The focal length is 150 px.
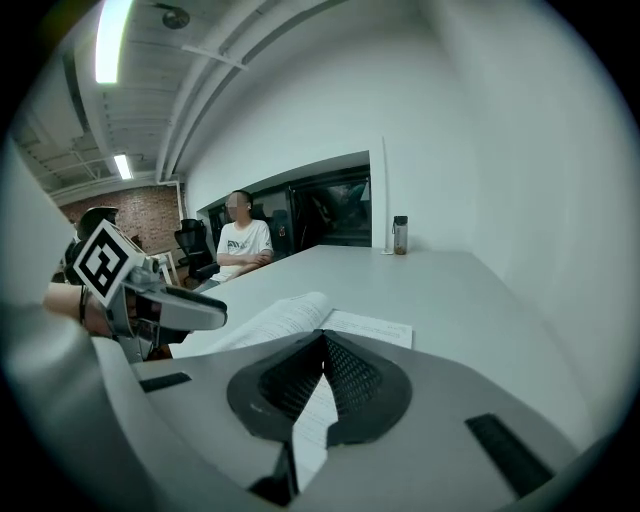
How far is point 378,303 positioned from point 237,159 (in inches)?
77.70

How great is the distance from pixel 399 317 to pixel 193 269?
2.028m

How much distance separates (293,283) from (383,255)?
18.96 inches

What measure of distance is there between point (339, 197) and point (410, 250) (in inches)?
30.57

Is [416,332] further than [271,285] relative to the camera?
No

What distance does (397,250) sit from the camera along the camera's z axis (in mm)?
732

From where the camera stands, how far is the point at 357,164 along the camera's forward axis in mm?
1024

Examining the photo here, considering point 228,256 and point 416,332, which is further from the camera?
point 228,256

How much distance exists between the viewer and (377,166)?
2.568 feet

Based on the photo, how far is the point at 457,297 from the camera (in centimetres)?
30.8

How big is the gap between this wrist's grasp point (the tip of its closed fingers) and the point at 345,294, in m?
0.316

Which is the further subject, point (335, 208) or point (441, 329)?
point (335, 208)

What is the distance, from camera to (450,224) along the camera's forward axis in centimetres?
66.0

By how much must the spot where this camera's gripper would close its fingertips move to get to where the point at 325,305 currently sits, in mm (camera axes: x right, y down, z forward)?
(15, 60, 234)

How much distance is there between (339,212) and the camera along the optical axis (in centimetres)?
133.0

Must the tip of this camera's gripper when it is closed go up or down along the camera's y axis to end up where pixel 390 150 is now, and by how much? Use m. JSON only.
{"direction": "up", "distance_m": 0.671}

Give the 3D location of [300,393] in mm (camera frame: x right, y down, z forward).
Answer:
(-12, 78, 68)

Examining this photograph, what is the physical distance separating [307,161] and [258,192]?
1.015 m

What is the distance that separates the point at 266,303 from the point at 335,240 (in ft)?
3.676

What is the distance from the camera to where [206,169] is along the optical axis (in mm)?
1898

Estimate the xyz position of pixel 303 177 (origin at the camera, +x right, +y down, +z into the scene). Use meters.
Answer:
(-0.177, -0.762, 1.341)

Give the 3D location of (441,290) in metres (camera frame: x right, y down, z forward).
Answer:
(0.335, 0.094, 0.354)

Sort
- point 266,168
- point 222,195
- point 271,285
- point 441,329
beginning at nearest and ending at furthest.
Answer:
point 441,329 → point 271,285 → point 266,168 → point 222,195

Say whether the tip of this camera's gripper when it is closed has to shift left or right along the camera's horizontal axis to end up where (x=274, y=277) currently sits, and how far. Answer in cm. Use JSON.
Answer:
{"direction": "left", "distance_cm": 18.1}

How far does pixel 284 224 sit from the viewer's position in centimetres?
167.0

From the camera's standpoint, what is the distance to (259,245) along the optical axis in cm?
117.1

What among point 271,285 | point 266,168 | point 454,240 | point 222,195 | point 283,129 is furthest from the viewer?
point 222,195
